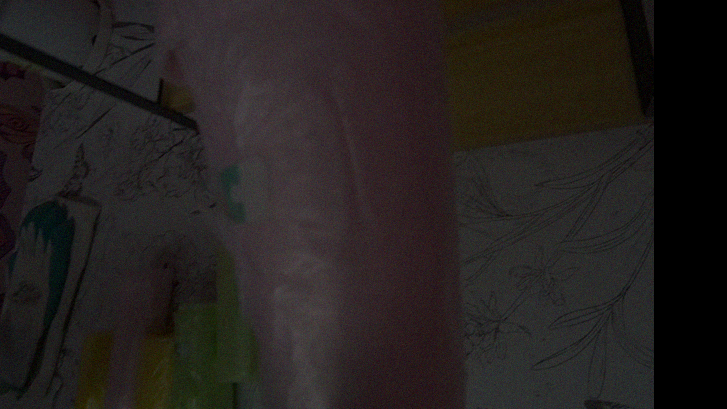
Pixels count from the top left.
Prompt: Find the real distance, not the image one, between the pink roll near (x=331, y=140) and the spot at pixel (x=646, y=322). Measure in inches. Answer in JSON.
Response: {"result_in": 11.5}

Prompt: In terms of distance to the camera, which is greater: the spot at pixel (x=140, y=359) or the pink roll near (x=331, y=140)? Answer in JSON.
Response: {"result": "spot at pixel (x=140, y=359)"}

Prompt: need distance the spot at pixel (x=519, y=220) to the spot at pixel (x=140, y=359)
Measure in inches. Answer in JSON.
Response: {"result_in": 14.9}

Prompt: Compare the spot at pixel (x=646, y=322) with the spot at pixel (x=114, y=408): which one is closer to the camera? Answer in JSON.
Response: {"result": "spot at pixel (x=646, y=322)"}

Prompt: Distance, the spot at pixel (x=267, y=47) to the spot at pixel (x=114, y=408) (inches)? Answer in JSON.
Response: {"result_in": 18.4}

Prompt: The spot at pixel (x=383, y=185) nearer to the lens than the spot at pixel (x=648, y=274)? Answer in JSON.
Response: {"result": true}

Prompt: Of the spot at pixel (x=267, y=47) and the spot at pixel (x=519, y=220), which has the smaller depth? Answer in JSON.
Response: {"result": "spot at pixel (x=267, y=47)"}

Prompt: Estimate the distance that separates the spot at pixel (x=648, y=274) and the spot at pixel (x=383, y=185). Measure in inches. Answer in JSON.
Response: {"result_in": 11.2}

